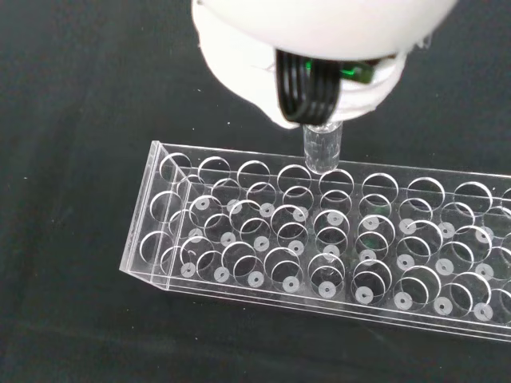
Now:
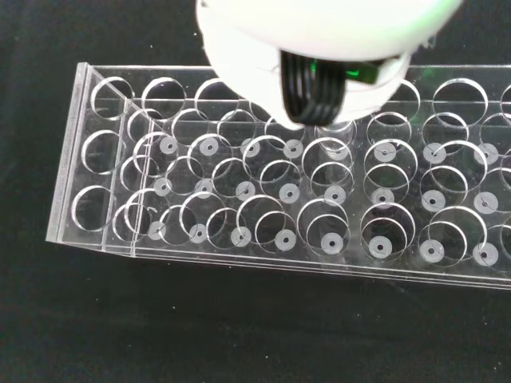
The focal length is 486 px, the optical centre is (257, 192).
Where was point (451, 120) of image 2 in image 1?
[420, 204]
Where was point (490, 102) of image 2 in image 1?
[447, 193]
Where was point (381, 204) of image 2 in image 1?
[367, 261]
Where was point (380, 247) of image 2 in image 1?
[364, 295]
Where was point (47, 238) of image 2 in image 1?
[120, 268]
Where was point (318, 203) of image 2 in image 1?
[320, 256]
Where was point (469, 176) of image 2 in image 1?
[432, 246]
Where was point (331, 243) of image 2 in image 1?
[326, 289]
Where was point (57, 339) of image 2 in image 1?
[98, 356]
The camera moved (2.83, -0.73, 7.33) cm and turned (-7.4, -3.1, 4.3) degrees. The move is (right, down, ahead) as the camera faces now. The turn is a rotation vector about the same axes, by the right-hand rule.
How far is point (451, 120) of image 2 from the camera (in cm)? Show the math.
In image 1: (420, 204)
Lens distortion: small
With the camera's turn undone = (420, 204) rotated by (7.4, 3.1, -4.3) degrees = (449, 127)
Disparity in y = 127 - 120 = 7 px, too small to triangulate
Depth by eye ≈ 24.3 cm
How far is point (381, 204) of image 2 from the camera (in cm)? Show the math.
In image 1: (367, 261)
Lens distortion: small
With the camera's turn undone = (367, 261) rotated by (7.4, 3.1, -4.3) degrees = (396, 189)
Disparity in x = 396 - 381 = 15 px
Pixels from centre = 396 - 257 = 139 px
Depth = (focal length * move right - pixels from centre * move ahead) / disparity = (486 * 2.83 - 139 * 7.33) / 15 = (1375.38 - 1018.87) / 15 = 356.51 / 15 = 23.8 cm
